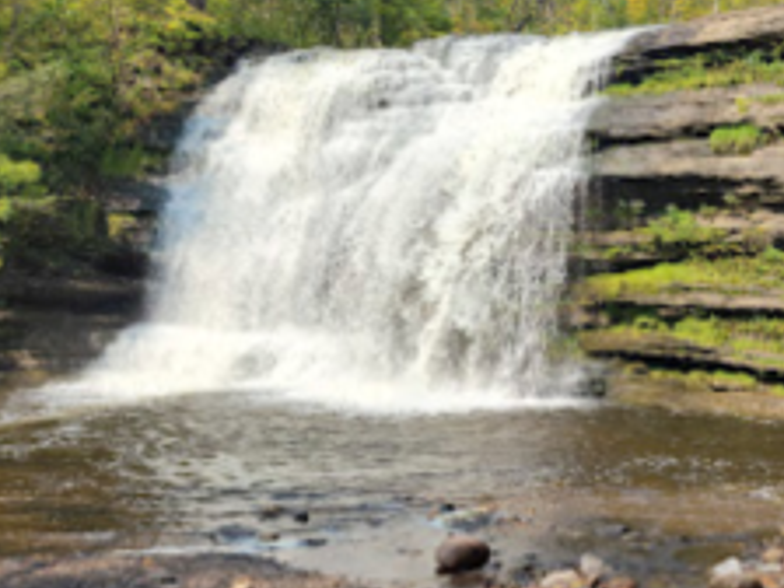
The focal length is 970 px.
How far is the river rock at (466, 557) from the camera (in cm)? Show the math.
Edge pixels: (434, 555), (491, 555)
Physical span ≈ 35.8 cm
Span in the image = 491 − 434 = 57 px
Distance = focal length × physical span / span in the image = 970 × 35.8 / 57 = 609.2 cm
